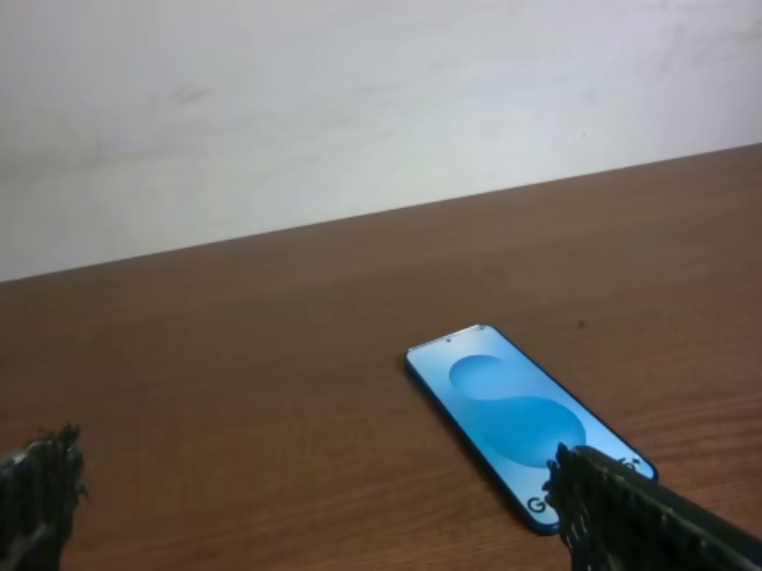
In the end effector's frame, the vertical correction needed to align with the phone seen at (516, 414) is 13.7 centimeters down.
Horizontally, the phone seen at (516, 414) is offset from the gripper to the right.
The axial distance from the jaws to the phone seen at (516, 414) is 17.8 centimeters.
